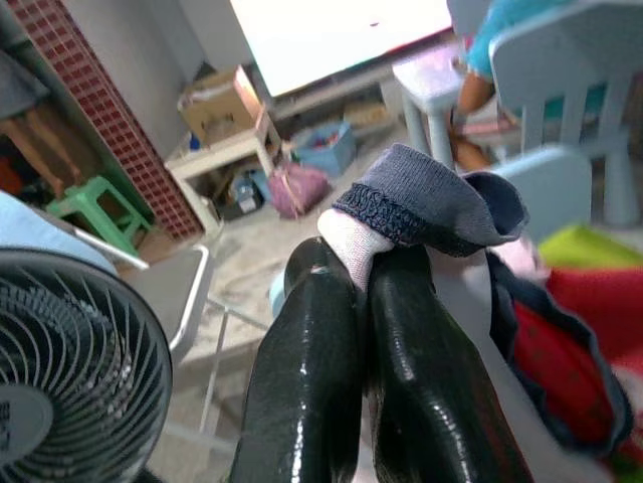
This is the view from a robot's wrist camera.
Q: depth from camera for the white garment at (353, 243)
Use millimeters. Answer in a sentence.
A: Along the camera's viewing axis, the white garment at (353, 243) is 77 mm out.
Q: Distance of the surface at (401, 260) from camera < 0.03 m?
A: nope
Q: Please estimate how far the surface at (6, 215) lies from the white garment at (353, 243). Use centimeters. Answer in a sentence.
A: The actual distance between the surface at (6, 215) and the white garment at (353, 243) is close to 105.7 cm.
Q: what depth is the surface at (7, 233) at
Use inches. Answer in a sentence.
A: From the viewpoint of this photo, the surface at (7, 233) is 33.4 in away.
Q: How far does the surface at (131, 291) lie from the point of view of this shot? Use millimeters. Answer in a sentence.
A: The distance between the lens and the surface at (131, 291) is 376 mm.
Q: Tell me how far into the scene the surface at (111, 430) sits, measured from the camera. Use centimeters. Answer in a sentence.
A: The camera sees the surface at (111, 430) at a depth of 37.3 cm.
